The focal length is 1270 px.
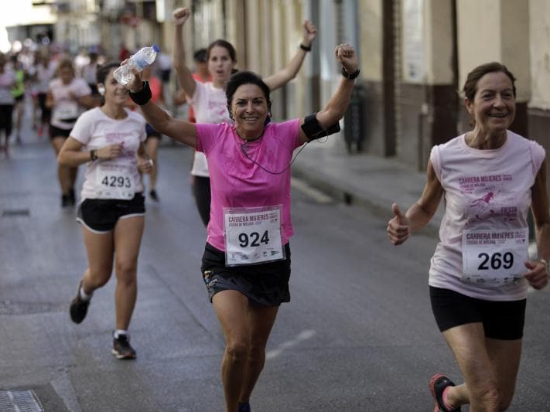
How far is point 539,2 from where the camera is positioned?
1420 centimetres

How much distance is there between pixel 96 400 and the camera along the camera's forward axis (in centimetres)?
684

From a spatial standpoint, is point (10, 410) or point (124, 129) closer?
point (10, 410)

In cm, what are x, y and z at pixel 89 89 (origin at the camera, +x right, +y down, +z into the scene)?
(-270, -170, 1842)

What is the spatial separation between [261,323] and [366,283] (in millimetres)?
4548

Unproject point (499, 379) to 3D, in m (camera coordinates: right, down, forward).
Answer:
(0.92, 0.72, 5.20)

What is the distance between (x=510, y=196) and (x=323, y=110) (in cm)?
110

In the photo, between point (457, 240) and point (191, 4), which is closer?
point (457, 240)

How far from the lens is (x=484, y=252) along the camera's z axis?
5114 mm

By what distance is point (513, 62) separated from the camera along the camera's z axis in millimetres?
15436

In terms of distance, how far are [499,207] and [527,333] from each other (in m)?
3.35

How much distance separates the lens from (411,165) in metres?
19.1

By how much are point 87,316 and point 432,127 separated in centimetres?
957

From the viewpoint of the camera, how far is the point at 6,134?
2494 centimetres

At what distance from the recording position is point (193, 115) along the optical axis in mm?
10510

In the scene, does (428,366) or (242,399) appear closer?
(242,399)

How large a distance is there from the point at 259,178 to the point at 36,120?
2901 centimetres

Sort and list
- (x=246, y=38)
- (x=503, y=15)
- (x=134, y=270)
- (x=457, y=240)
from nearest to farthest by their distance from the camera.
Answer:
(x=457, y=240) → (x=134, y=270) → (x=503, y=15) → (x=246, y=38)

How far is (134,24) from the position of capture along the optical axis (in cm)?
5624

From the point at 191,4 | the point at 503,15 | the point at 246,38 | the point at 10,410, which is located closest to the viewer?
the point at 10,410

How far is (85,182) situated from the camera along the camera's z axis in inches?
320

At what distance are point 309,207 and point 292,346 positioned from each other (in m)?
7.99

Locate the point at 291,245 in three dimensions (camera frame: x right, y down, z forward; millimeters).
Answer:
(160, 389, 12484)
